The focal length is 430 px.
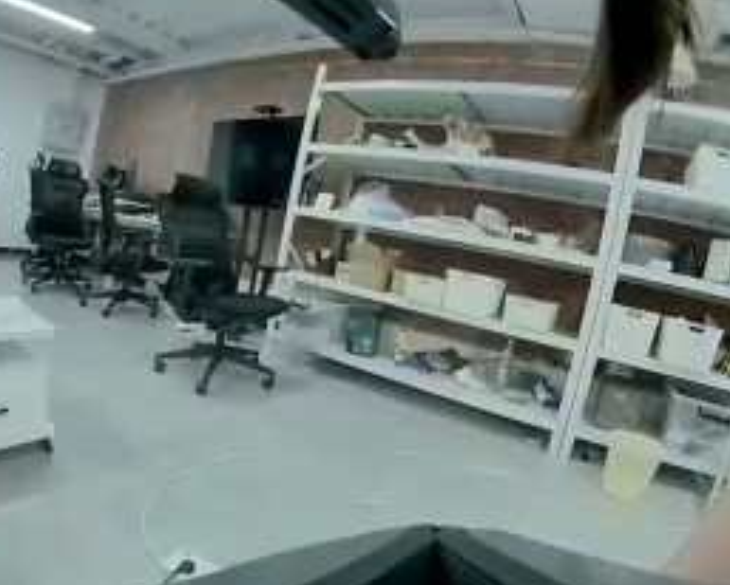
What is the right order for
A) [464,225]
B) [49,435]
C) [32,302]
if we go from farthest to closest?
[32,302], [464,225], [49,435]

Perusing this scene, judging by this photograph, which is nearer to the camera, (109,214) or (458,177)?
(458,177)

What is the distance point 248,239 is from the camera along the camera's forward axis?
11.730 ft

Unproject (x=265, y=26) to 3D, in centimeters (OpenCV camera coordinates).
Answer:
(-101.1, -256.9, 385.4)

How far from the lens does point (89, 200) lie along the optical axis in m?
3.955

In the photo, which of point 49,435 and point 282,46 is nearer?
point 49,435

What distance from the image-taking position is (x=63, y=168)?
11.778ft

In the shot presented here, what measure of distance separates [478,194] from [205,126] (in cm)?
292.2

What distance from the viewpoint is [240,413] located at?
1.891 metres

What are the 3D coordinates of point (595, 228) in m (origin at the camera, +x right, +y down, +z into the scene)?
(1.374, -0.407, 2.347)

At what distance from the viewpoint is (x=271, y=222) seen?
3.510 meters

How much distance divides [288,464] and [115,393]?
0.923 metres

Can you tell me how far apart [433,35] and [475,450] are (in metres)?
2.840

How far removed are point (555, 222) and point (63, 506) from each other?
2704mm

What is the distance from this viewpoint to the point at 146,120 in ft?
15.476

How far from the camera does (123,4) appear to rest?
3672 millimetres

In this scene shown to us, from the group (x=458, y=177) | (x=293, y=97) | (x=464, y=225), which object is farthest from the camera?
(x=293, y=97)

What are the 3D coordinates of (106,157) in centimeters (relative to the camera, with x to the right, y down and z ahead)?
(-331.5, -173.5, 510.6)

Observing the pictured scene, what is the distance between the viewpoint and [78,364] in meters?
2.035

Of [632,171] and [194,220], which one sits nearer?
[632,171]

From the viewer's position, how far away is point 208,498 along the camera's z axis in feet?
4.004

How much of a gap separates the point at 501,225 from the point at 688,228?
1.142 meters

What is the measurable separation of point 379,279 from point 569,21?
202.6 centimetres
